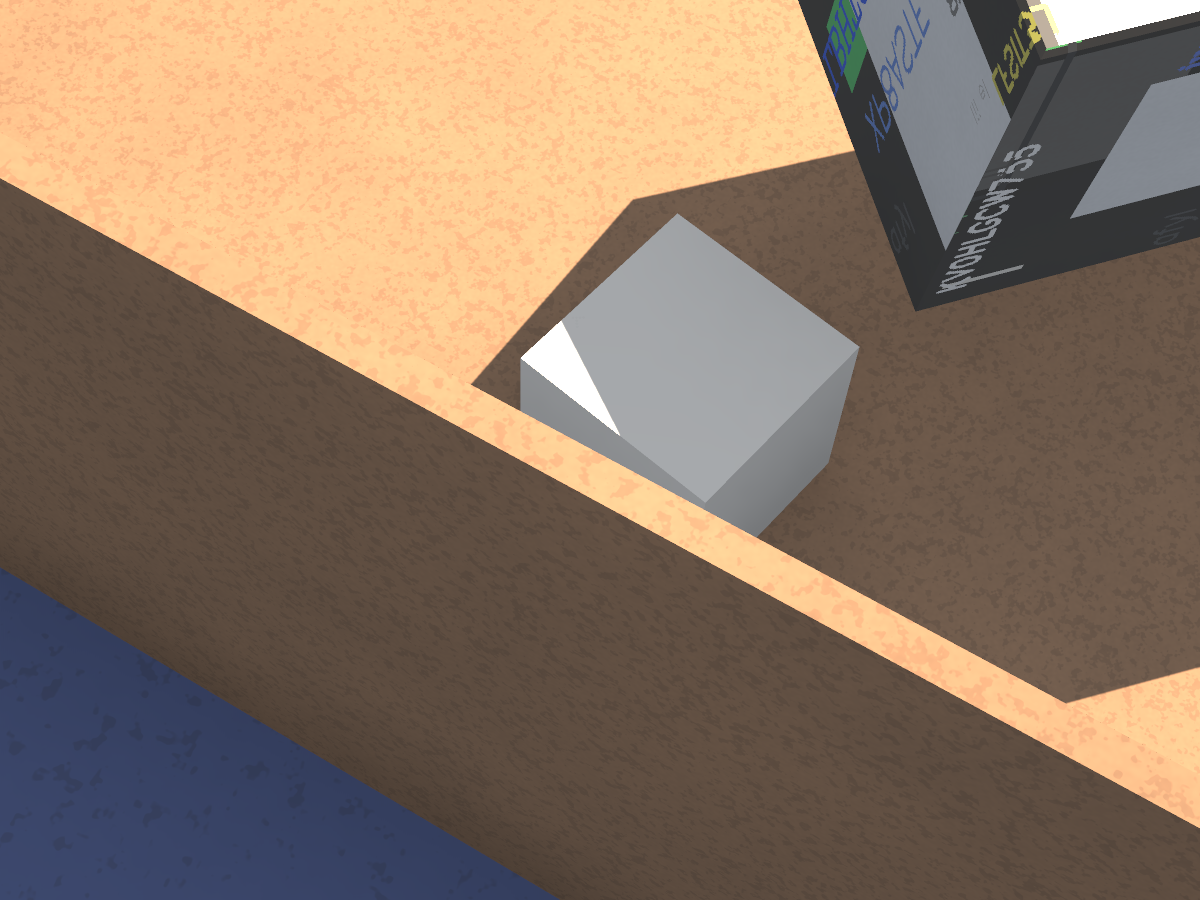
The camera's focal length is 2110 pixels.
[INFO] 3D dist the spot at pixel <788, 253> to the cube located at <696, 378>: 59 millimetres.
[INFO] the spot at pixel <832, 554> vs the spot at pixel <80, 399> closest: The spot at pixel <80, 399>.
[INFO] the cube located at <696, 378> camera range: 295 millimetres.
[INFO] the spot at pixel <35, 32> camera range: 365 millimetres.
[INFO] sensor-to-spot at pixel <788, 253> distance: 348 millimetres.
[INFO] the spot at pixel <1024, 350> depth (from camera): 340 millimetres.
